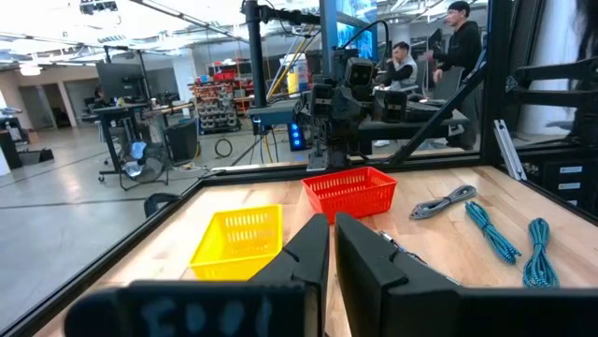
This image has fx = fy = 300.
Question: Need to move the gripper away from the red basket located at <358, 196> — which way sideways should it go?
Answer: left

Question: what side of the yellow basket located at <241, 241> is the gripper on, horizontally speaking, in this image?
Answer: right

